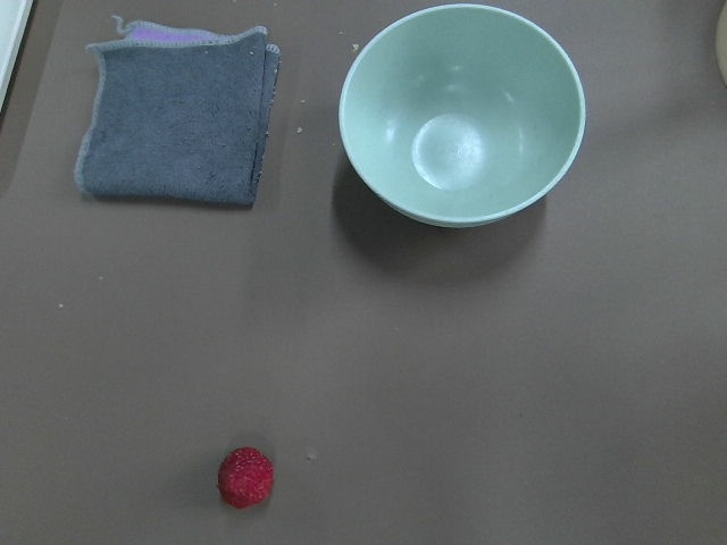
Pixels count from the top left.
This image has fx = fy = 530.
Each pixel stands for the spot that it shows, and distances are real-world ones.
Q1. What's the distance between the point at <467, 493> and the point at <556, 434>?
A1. 61 mm.

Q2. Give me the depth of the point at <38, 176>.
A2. 370 mm.

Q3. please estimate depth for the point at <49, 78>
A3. 388 mm.

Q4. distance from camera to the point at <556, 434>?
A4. 299 mm.

